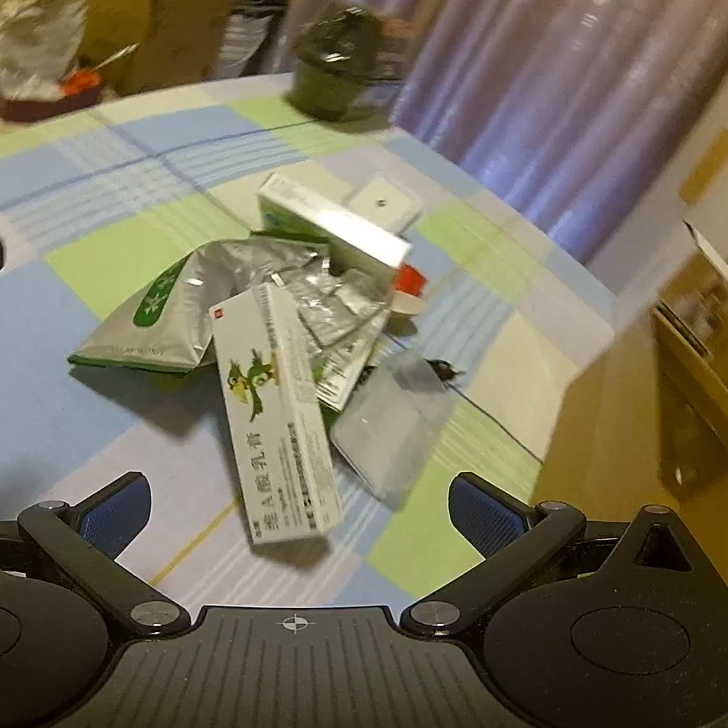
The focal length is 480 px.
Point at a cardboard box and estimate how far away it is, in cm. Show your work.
Position in the image: (280, 439)
Endpoints: (251, 289), (298, 538)
Span in pixels = √((298 - 251)² + (538 - 289)²) = 253 px
Physical span ≈ 12.4 cm
Distance from the camera = focal length × physical span / span in pixels = 480 × 12.4 / 253 = 23.5 cm
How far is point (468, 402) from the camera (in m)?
0.36
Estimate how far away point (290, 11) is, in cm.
137.2
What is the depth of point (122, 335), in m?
0.25
